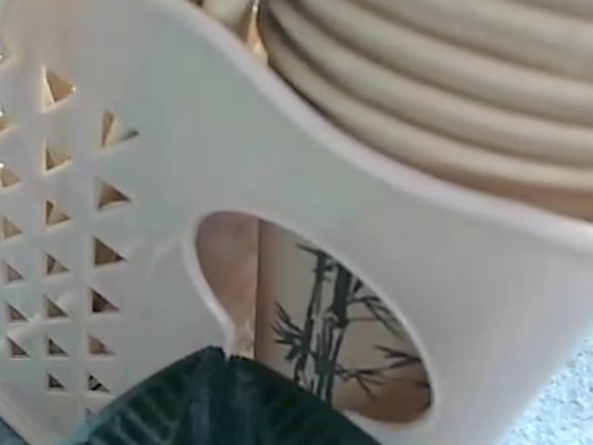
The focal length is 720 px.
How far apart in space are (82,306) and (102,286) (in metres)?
0.013

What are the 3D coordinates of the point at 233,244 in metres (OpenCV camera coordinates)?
(-0.011, 0.004, 0.131)

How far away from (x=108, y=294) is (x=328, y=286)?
0.193 feet

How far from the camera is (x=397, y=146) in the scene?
0.292 ft

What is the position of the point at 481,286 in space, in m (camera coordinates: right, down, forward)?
(0.023, 0.008, 0.092)

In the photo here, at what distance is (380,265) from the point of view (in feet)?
0.326

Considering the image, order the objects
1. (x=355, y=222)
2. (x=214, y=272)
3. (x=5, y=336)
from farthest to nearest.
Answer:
(x=5, y=336)
(x=214, y=272)
(x=355, y=222)

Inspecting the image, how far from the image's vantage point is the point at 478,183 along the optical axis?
0.088 m

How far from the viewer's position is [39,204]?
0.152m

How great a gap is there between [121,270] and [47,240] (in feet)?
0.077

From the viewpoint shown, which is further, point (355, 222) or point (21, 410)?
point (21, 410)

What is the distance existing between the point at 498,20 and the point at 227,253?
69mm

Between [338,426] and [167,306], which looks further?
[167,306]

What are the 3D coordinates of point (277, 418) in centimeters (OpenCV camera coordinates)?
(-0.3, 2.8, 10.4)

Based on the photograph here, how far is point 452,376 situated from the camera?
10.5 centimetres

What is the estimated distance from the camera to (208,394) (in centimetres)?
10.9

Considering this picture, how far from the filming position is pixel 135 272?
0.465 ft

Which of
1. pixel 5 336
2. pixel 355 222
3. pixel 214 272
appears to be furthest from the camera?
pixel 5 336

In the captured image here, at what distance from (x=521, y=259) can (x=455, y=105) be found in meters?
0.020

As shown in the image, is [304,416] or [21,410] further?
[21,410]

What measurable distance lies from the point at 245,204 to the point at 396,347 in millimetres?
33

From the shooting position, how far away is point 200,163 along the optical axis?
4.47 inches

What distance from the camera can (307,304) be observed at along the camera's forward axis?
12.1cm
